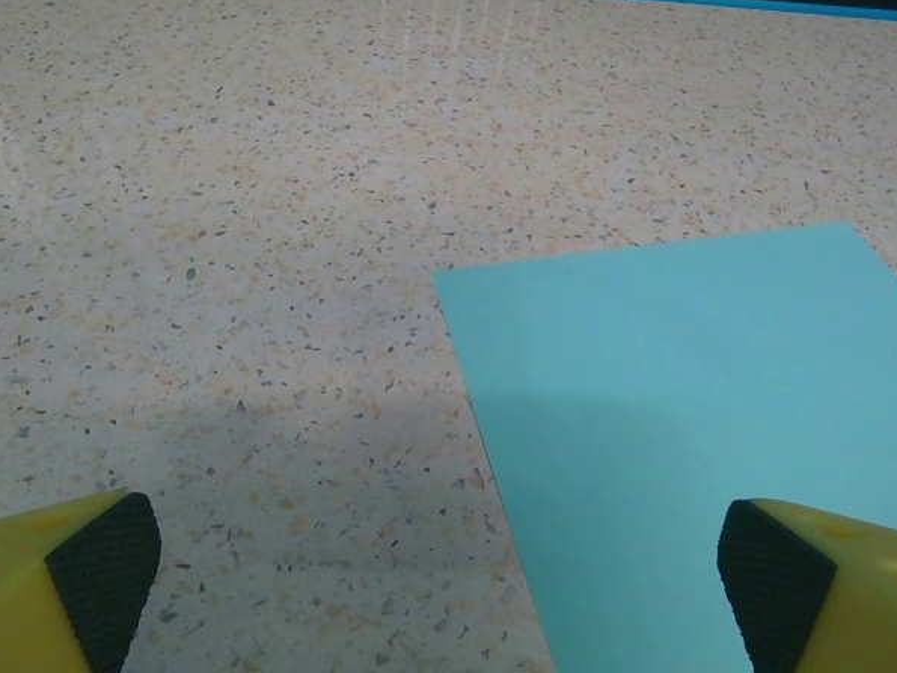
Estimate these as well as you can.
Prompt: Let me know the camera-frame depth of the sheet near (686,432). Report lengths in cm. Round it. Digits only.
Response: 18

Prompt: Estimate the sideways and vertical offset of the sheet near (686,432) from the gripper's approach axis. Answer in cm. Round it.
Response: right: 8 and down: 5

